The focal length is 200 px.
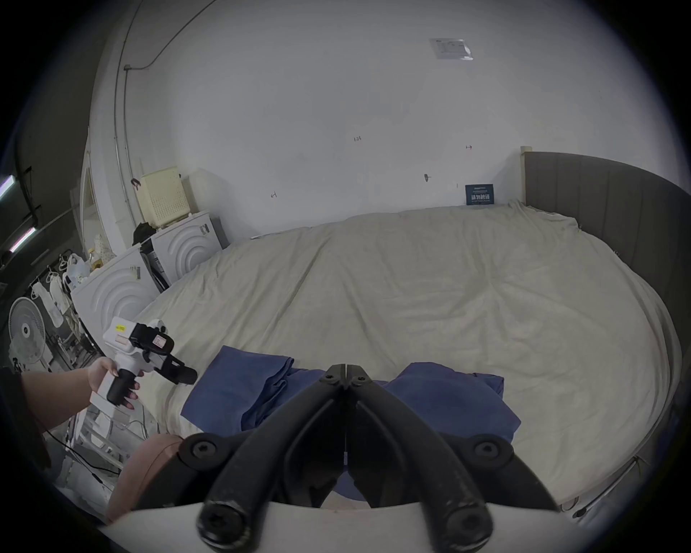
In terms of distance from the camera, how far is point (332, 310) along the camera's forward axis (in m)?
0.44

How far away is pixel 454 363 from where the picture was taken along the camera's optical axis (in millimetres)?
261

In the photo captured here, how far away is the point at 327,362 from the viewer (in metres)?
0.32

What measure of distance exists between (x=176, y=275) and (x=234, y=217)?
657mm

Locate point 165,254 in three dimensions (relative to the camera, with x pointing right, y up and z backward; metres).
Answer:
(-1.171, 0.146, -0.983)

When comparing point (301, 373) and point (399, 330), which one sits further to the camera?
point (399, 330)

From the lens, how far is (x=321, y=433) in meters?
0.07

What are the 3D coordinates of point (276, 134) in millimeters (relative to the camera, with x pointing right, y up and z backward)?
(-443, 910, -1056)

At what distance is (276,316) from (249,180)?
4.100 feet

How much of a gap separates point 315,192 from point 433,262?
0.95m

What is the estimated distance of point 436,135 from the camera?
2.827 ft

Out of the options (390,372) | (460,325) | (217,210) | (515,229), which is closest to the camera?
(390,372)

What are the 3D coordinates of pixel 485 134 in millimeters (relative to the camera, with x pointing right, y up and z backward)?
(768, 781, -763)

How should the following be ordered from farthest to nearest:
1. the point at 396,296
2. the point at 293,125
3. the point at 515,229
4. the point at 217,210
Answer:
the point at 217,210 > the point at 293,125 > the point at 515,229 > the point at 396,296

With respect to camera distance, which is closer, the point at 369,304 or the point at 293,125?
the point at 369,304

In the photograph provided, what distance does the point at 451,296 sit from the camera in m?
0.38

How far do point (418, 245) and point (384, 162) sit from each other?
67.3cm

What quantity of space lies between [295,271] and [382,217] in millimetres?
571

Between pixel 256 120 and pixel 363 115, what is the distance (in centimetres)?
72.2

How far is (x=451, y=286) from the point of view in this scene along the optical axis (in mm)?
404

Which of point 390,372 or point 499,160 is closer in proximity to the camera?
point 390,372

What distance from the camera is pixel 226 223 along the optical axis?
151.2cm

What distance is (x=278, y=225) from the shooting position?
139.6 centimetres
